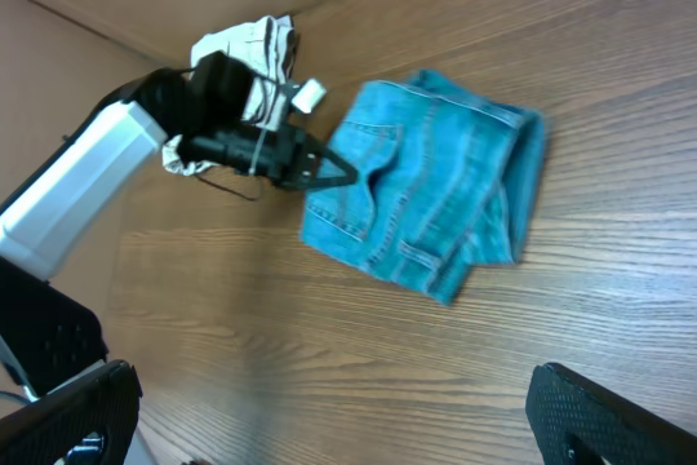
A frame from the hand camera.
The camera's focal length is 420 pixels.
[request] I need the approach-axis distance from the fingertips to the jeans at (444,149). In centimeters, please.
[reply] 35.2 cm
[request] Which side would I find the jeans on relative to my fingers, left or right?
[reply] right
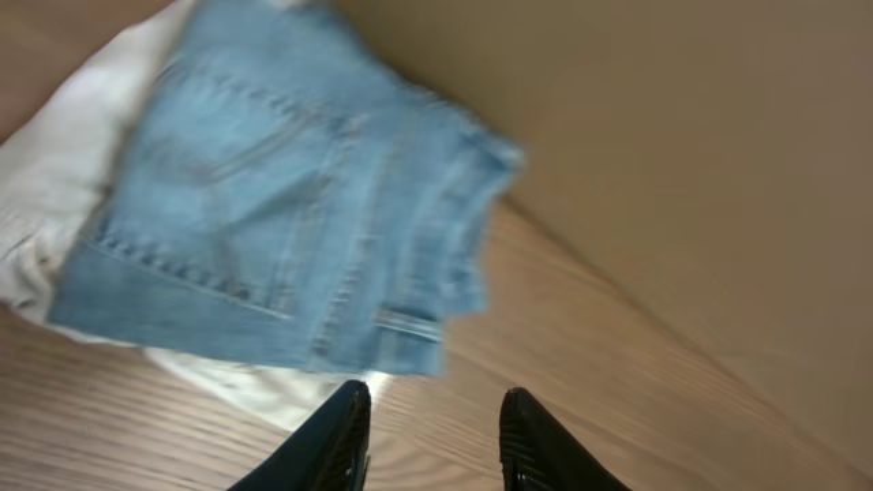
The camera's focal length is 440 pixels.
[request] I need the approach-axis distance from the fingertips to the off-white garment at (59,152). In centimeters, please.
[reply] 16.3 cm
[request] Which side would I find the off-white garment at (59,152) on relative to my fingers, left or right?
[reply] left
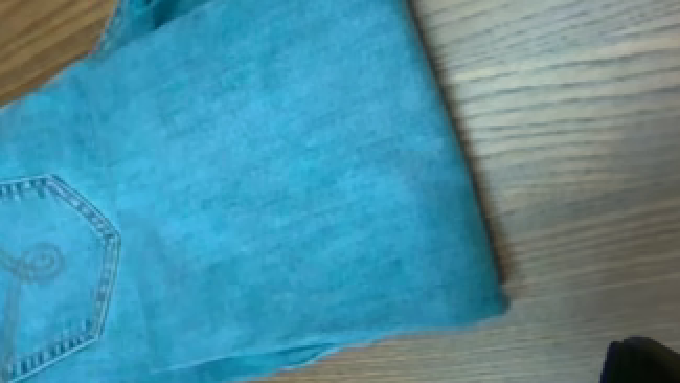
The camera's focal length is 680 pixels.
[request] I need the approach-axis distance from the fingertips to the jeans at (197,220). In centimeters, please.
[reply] 24.0 cm
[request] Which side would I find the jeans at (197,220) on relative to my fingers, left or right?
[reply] left
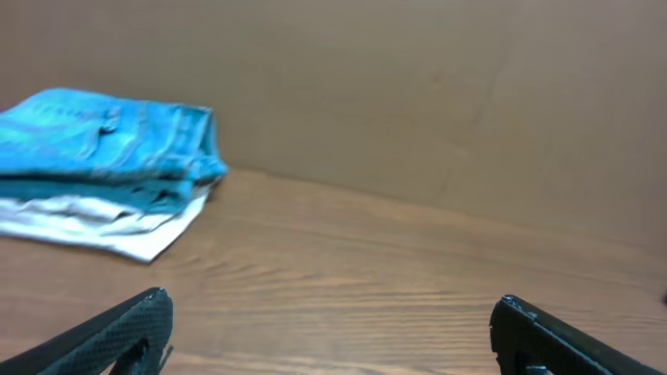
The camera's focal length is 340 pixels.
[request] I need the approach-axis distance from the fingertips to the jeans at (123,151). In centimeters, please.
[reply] 31.7 cm
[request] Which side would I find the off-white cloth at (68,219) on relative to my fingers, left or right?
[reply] left
